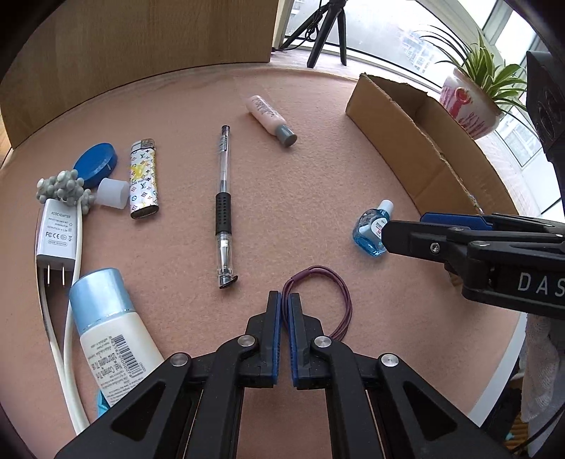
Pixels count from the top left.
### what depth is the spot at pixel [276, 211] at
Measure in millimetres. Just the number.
158

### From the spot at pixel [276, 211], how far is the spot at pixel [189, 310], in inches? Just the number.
3.6

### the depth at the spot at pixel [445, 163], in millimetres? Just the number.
143

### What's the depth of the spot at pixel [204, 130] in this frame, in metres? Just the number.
0.182

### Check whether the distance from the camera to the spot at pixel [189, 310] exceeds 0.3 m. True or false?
False

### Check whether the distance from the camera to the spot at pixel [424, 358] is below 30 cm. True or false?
True

